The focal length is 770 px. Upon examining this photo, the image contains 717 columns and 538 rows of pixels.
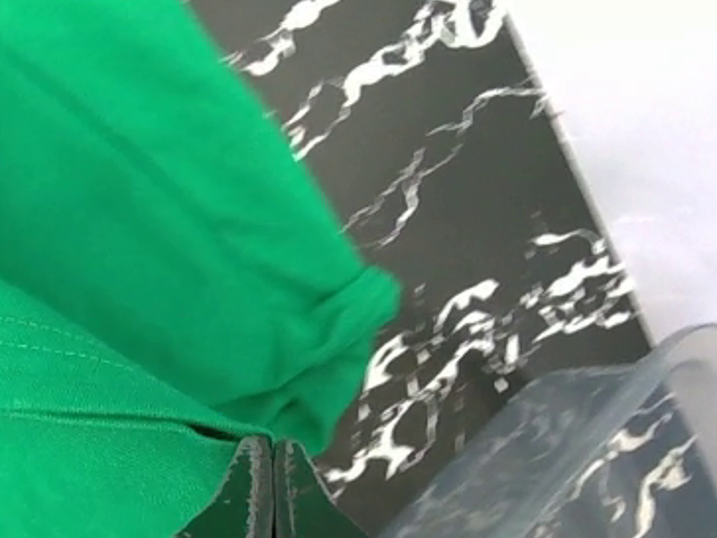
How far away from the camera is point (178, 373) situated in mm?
273

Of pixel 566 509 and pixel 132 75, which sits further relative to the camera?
pixel 566 509

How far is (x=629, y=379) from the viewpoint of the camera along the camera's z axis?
10.78 inches

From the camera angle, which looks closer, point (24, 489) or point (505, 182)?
point (24, 489)

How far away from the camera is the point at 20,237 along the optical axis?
9.74 inches

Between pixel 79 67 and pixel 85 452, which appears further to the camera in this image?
pixel 79 67

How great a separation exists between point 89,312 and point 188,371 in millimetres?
41

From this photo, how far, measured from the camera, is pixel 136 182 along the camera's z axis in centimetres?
26.7

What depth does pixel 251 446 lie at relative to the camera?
138 millimetres

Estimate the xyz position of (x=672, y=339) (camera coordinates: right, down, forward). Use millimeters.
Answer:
(111, 26, 283)

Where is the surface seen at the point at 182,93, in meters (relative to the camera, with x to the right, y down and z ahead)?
(-0.063, -0.061, 0.276)

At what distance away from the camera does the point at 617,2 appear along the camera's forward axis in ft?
1.052

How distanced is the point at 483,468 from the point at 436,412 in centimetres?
3.6

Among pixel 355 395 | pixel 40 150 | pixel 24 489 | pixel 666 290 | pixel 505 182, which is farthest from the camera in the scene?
pixel 666 290

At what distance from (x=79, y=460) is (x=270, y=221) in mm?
121

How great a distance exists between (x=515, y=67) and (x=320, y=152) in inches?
4.19

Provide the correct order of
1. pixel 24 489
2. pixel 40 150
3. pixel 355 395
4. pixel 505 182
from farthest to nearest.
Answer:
pixel 505 182 > pixel 355 395 > pixel 40 150 > pixel 24 489

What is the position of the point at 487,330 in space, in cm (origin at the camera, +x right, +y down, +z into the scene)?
(5.7, 2.8, 35.2)

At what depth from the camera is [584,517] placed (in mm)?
383

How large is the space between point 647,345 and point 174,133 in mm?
263

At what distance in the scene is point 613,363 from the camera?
0.392 metres

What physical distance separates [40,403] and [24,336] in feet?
0.050

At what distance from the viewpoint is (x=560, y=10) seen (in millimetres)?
341
